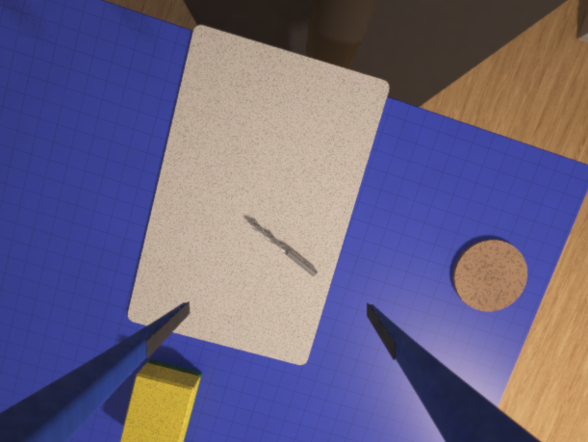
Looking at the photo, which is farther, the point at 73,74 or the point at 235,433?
the point at 235,433

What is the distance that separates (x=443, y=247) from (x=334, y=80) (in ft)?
0.753

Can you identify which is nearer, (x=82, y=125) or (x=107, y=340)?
(x=82, y=125)

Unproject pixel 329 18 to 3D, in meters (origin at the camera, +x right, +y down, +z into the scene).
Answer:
(0.046, -0.258, 0.296)

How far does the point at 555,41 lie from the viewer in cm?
83.0

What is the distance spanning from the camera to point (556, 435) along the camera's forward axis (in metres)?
0.983

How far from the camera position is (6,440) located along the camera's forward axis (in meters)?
0.051

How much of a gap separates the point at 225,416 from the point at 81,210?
0.303m

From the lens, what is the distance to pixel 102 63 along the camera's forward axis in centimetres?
25.7

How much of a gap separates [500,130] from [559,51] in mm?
339

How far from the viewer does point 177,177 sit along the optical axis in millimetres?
267

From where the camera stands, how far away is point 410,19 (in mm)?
510

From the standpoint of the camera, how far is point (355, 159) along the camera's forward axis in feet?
0.869

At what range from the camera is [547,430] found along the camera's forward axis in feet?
3.218

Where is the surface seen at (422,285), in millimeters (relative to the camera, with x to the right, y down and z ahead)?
(155, 77, 282)

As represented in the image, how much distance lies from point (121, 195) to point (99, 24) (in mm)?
185

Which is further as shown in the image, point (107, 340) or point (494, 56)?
point (494, 56)
